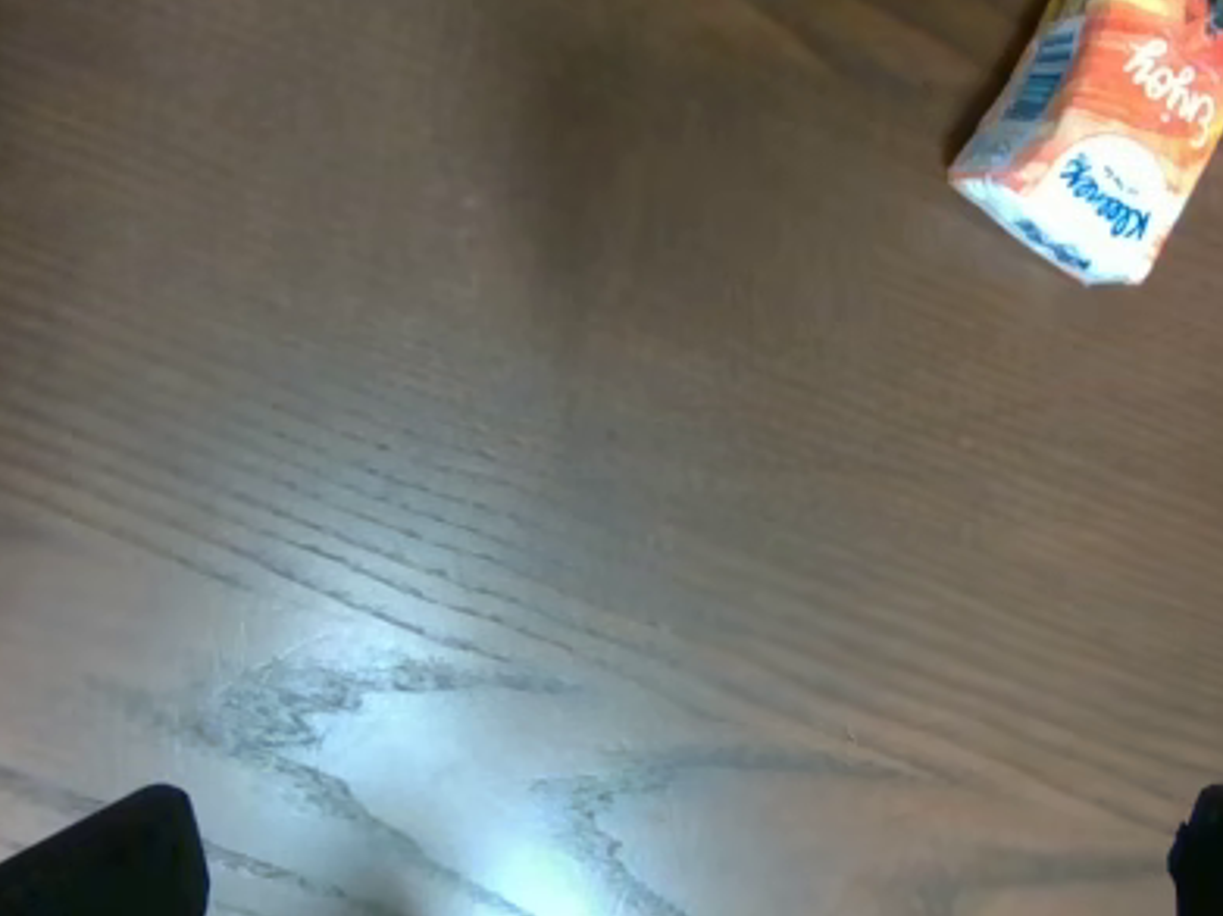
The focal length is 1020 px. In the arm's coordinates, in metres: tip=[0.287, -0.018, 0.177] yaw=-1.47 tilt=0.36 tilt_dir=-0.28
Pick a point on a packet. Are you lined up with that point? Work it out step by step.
Packet: pixel (1080, 167)
Going straight down, the gripper lands at: (581, 528)
Error right in the picture ≈ 0.120 m
Error up in the picture ≈ 0.093 m
Picture right, in the arm's axes = (cos(yaw), sin(yaw)) = (cos(-1.47), sin(-1.47)) = (0.101, -0.995)
Picture up, in the arm's axes = (-sin(yaw), cos(yaw)) = (0.995, 0.101)
Move = error right · picture right + error up · picture up = 0.120 · (0.101, -0.995) + 0.093 · (0.995, 0.101) = (0.105, -0.110) m
New position = tip + move = (0.287, -0.018) + (0.105, -0.110) = (0.392, -0.128) m
Length of the move = √(0.105² + (-0.110)²) = 0.152 m
Lined up (within 0.02 m)? 0.152 ≥ 0.02, so no
